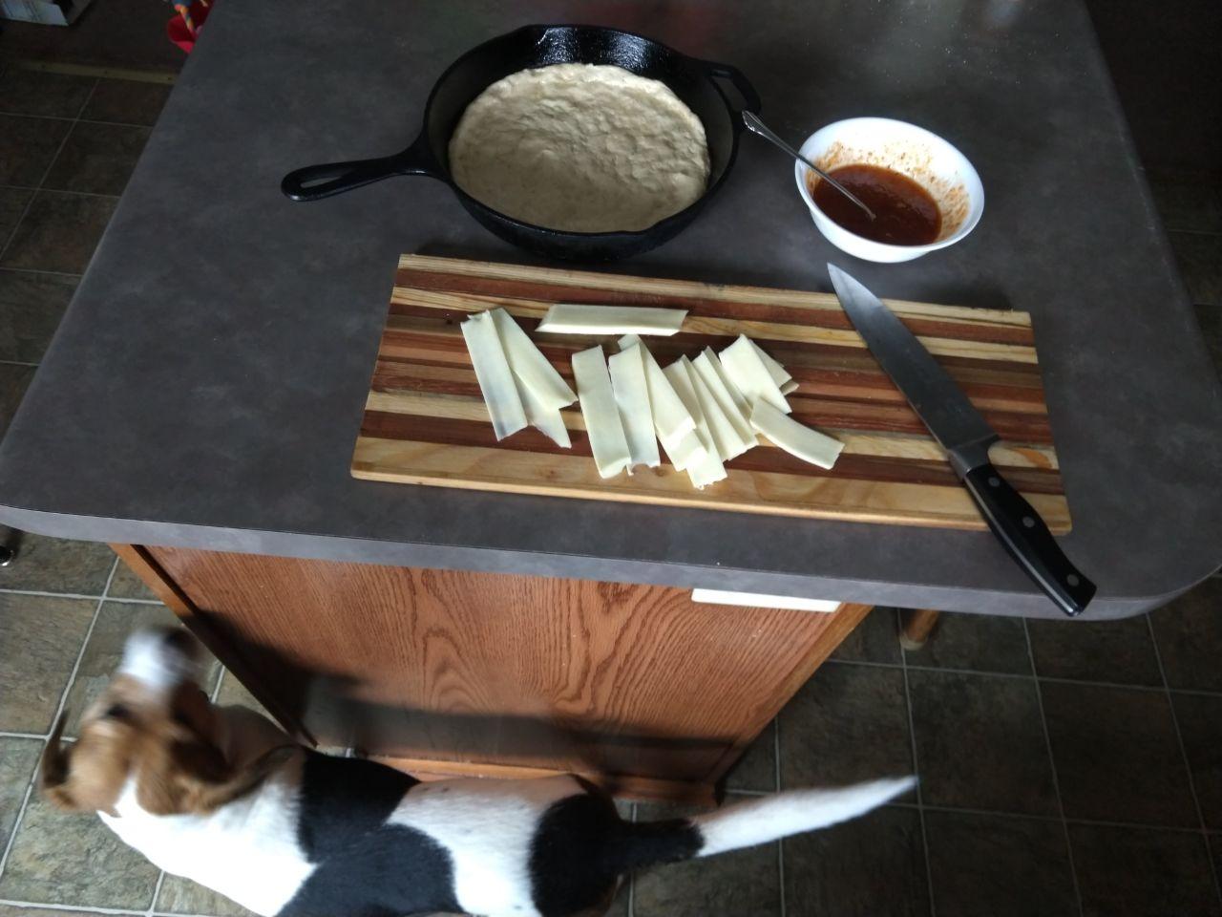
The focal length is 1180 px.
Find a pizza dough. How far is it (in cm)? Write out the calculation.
Pixel: (579, 149)
Edges: (450, 142), (706, 157)
Apparent size = √((706 − 450)² + (157 − 142)²) = 256 px
Actual size ≈ 22.0 cm
Depth = focal length × actual size / apparent size = 1180 × 22.0 / 256 = 101.4 cm
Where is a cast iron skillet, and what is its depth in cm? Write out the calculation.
Pixel: (540, 55)
Edges: (284, 180), (756, 95)
Apparent size = √((756 − 284)² + (180 − 95)²) = 480 px
Actual size ≈ 40.8 cm
Depth = focal length × actual size / apparent size = 1180 × 40.8 / 480 = 100.3 cm
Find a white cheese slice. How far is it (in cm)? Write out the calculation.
Pixel: (611, 319)
Edges: (542, 319), (682, 321)
Apparent size = √((682 − 542)² + (321 − 319)²) = 140 px
Actual size ≈ 11.0 cm
Depth = focal length × actual size / apparent size = 1180 × 11.0 / 140 = 92.7 cm
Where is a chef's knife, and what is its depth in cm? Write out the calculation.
Pixel: (962, 443)
Edges: (832, 265), (1082, 609)
Apparent size = √((1082 − 832)² + (609 − 265)²) = 425 px
Actual size ≈ 32.5 cm
Depth = focal length × actual size / apparent size = 1180 × 32.5 / 425 = 90.2 cm
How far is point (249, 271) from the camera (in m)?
0.972
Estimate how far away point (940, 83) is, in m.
1.148
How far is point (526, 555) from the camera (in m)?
0.864
